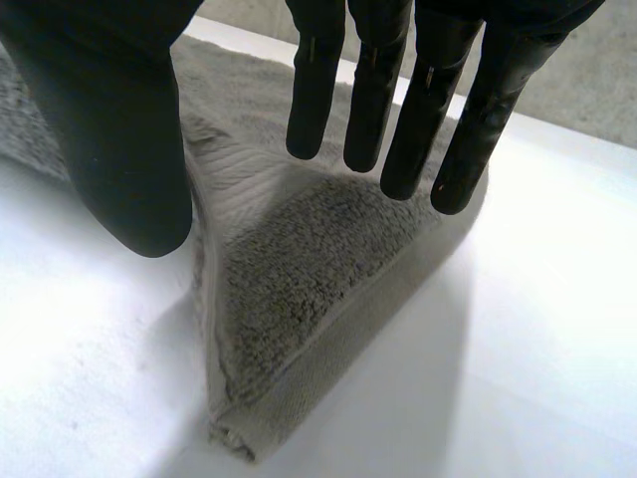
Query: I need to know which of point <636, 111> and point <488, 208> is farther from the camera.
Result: Point <636, 111>.
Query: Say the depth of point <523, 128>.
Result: 20.1 in.
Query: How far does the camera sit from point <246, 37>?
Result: 25.1 in.
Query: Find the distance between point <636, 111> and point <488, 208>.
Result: 14.2 in.
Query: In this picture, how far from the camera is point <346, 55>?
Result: 24.8 in.
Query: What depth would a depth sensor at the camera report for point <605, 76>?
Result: 20.4 in.
